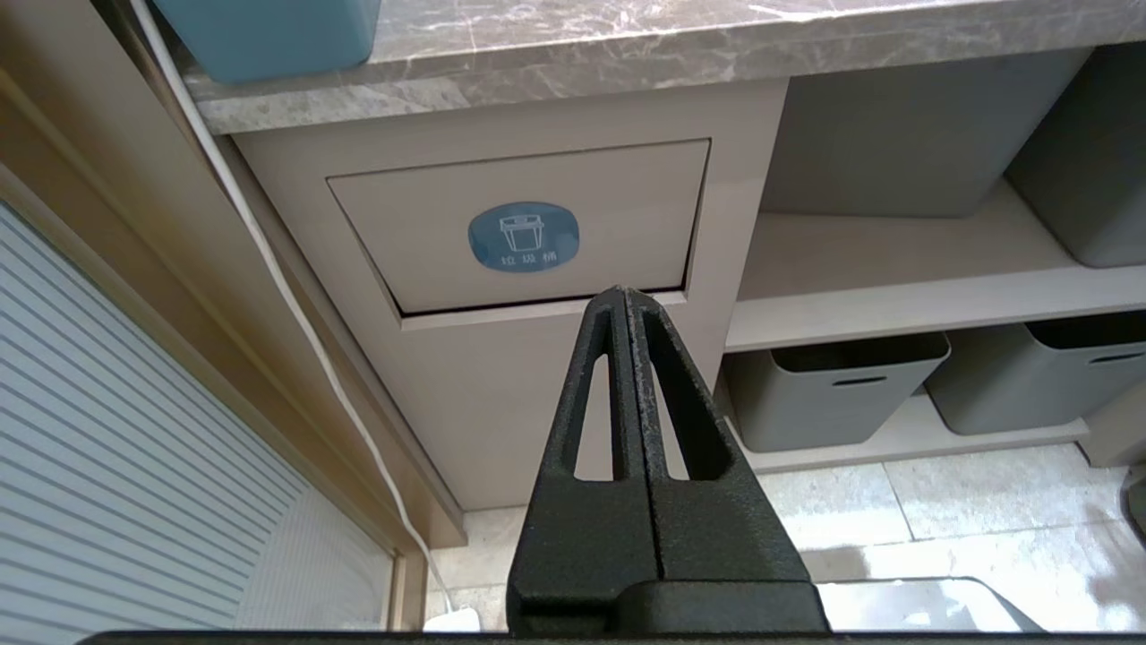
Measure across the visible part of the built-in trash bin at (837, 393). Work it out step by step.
True size ~ 29.4 cm
Edges: (734, 404), (919, 385)
Size in pixels = sqrt((919 - 734)**2 + (404 - 385)**2) = 186 px
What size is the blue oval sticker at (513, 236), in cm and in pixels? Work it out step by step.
True size ~ 10.1 cm
Edges: (468, 236), (578, 236)
Size in pixels = 578 - 468 = 110 px
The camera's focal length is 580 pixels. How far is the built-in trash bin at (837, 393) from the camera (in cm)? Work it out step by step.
Depth = focal length * true size / size in pixels = 580 * 29.4 / 186 = 91.7 cm
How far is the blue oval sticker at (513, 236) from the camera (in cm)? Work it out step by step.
Depth = focal length * true size / size in pixels = 580 * 10.1 / 110 = 53.3 cm
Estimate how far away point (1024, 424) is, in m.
1.040
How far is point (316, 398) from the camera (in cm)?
64.0
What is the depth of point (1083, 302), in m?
0.725
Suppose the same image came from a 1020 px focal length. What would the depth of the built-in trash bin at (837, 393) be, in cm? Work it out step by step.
Depth = focal length * true size / size in pixels = 1020 * 29.4 / 186 = 161.2 cm
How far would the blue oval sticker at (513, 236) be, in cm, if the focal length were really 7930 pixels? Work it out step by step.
Depth = focal length * true size / size in pixels = 7930 * 10.1 / 110 = 728.1 cm
